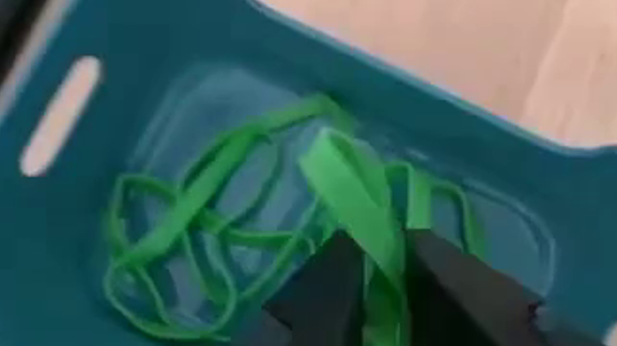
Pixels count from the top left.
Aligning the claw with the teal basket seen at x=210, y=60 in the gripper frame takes 5 centimetres to the left and 2 centimetres up.
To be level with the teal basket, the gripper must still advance 9 centimetres.
